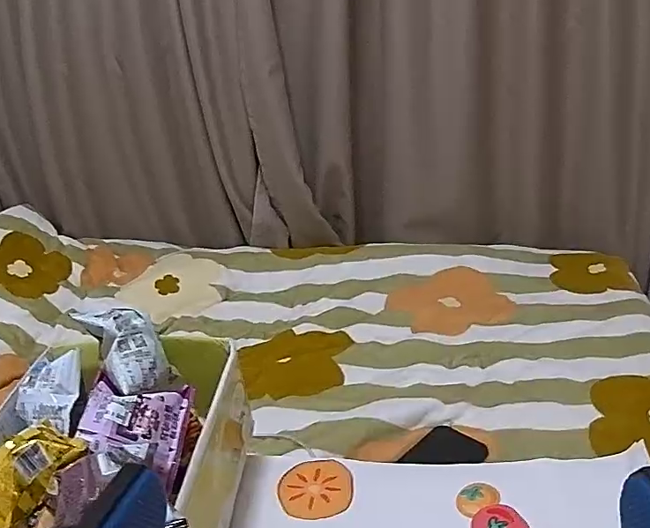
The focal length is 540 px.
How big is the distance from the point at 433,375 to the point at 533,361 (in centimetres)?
20.1

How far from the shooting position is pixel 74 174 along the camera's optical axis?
5.357 feet

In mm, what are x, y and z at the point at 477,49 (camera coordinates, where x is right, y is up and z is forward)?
(389, 580, 1327)

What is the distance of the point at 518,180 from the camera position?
1487 millimetres

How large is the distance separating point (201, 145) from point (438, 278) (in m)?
0.786

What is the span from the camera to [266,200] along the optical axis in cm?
157.0

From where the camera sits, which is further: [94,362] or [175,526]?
[94,362]

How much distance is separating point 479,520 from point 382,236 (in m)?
1.164

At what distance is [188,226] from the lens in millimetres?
1715

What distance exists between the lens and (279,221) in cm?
159.1

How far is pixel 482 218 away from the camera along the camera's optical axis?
5.070 ft

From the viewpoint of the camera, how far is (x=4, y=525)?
35.3 centimetres

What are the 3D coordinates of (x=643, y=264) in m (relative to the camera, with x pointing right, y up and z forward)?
(0.922, 0.014, 1.389)

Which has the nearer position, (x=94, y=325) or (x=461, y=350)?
(x=94, y=325)

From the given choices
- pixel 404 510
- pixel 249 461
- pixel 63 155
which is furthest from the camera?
pixel 63 155

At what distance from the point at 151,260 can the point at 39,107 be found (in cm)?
64.7

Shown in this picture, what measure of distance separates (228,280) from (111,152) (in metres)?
0.647

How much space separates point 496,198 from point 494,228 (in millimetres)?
93

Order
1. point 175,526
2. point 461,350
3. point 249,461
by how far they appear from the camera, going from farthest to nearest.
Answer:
1. point 461,350
2. point 249,461
3. point 175,526

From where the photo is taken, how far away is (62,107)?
1526mm

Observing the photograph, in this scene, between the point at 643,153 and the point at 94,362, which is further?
the point at 643,153

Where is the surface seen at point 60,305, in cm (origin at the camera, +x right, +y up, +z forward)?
(-67.8, -9.0, 126.6)

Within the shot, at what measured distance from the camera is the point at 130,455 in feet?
1.433
